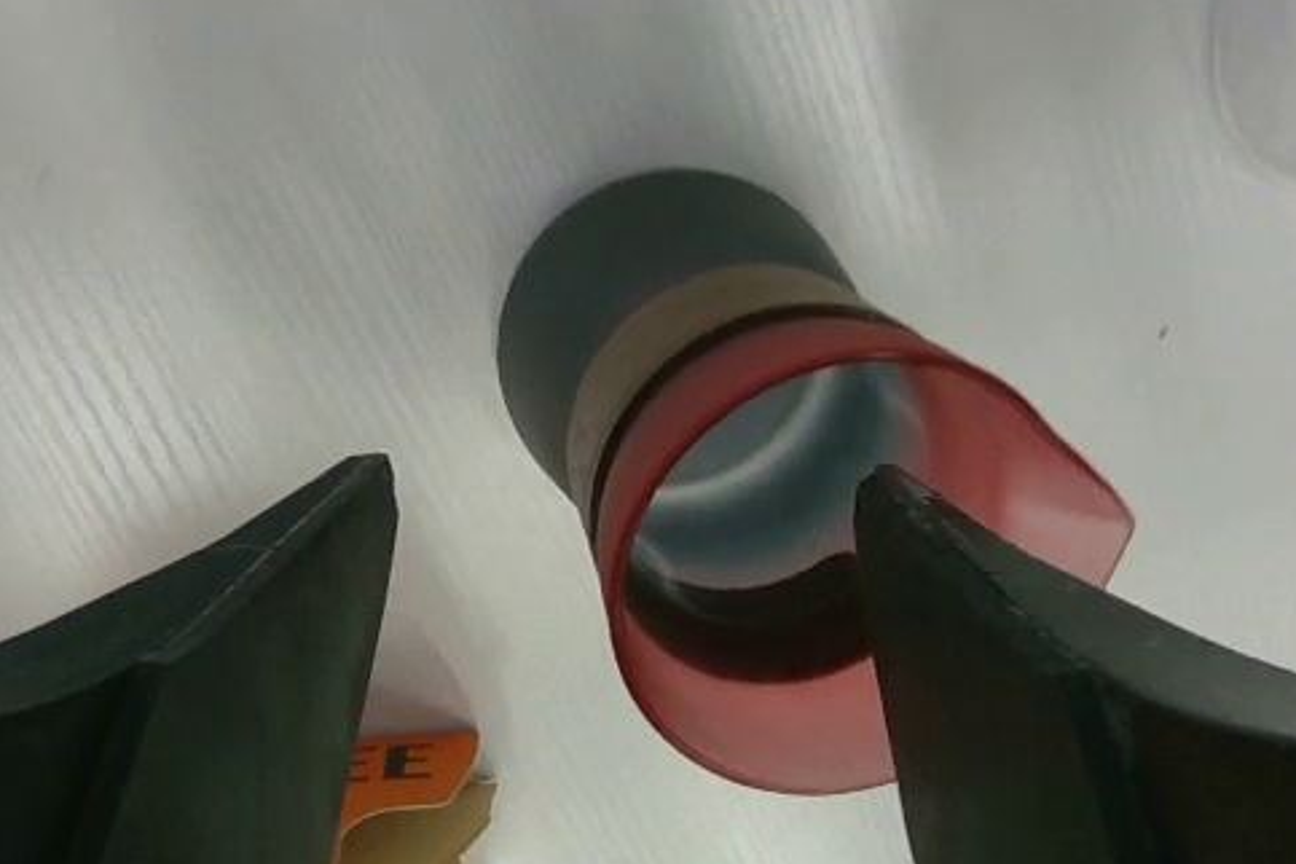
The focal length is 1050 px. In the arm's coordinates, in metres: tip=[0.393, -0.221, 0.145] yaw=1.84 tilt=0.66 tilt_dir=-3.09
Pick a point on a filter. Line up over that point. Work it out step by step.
Filter: at (709, 390)
Going straight down, the gripper lands at: (618, 493)
Error right in the image ≈ 0.014 m
Error up in the image ≈ 0.014 m
Image right, in the arm's axes = (cos(yaw), sin(yaw)) = (cos(1.84), sin(1.84)) = (-0.266, 0.964)
Image up, in the arm's axes = (-sin(yaw), cos(yaw)) = (-0.964, -0.266)
Move = error right × image right + error up × image up = 0.014 × (-0.266, 0.964) + 0.014 × (-0.964, -0.266) = (-0.017, 0.010) m
Target = tip + move = (0.393, -0.221) + (-0.017, 0.010) = (0.376, -0.211) m
Distance to move = √((-0.017)² + 0.010²) = 0.01972 m
Lined up before the move (within 0.02 m)? 0.01972 < 0.02, so yes
